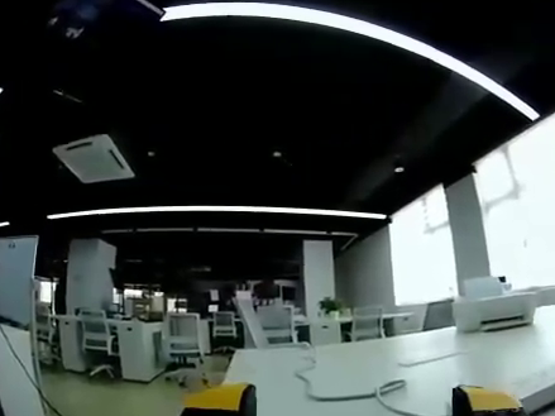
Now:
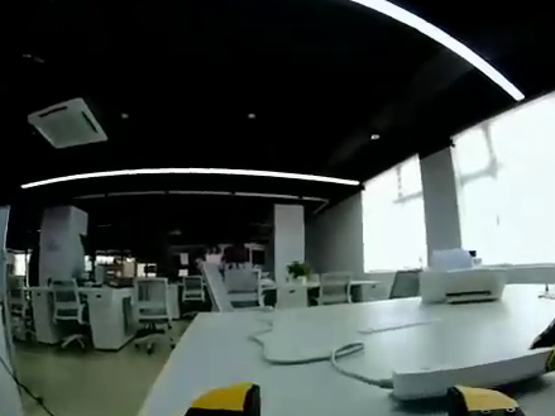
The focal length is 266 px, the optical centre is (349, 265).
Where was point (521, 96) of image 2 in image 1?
[536, 115]
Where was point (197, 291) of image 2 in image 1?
[228, 327]
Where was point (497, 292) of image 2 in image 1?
[529, 316]
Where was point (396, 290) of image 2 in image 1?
[428, 321]
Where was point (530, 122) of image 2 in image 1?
[547, 139]
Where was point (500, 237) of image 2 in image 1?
[527, 259]
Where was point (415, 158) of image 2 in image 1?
[439, 188]
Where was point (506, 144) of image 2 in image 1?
[525, 165]
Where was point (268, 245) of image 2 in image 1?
[298, 281]
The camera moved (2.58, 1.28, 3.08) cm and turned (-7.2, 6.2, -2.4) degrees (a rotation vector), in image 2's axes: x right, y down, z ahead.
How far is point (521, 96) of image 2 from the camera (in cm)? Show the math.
Same point in image 1: (536, 115)
Lens distortion: too large to triangulate
Depth by eye ≈ 176.0 cm
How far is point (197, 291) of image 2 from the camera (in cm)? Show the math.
Same point in image 1: (228, 327)
Lens distortion: too large to triangulate
Depth by eye ≈ 457.4 cm
